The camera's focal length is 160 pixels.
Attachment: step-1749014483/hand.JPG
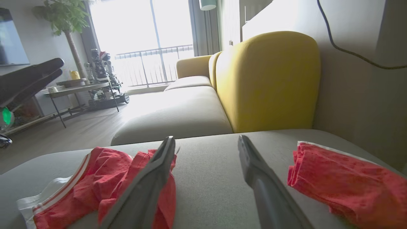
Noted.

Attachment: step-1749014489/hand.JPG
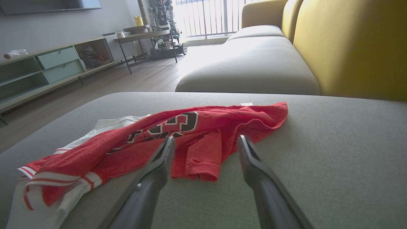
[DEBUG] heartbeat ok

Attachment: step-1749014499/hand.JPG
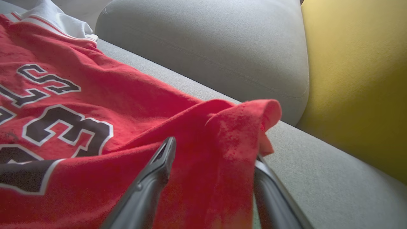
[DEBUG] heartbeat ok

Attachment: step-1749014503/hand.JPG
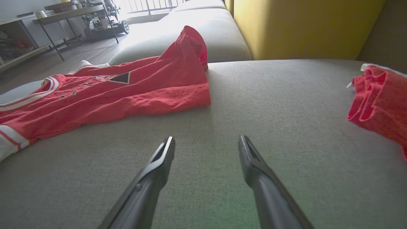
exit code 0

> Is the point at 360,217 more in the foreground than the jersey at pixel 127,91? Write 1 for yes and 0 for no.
1
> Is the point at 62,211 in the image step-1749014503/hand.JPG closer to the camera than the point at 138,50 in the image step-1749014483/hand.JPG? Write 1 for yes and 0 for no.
1
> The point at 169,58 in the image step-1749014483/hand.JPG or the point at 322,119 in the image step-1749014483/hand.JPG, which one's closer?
point at 322,119 in the image step-1749014483/hand.JPG
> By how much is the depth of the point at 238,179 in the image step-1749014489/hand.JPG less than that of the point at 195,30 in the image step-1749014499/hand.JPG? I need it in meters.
0.157
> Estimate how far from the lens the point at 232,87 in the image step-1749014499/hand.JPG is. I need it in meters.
0.367
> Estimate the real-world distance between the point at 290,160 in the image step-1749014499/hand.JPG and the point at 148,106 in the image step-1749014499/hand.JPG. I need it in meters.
0.181
